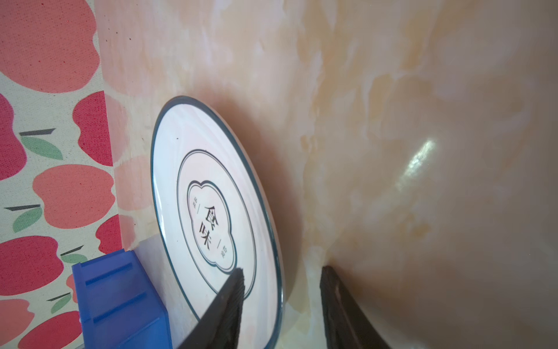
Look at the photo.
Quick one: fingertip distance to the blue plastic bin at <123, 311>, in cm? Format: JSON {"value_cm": 38.4}
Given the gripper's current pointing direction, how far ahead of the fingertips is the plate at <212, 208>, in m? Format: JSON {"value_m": 0.061}
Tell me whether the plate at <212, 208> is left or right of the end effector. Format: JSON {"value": "left"}
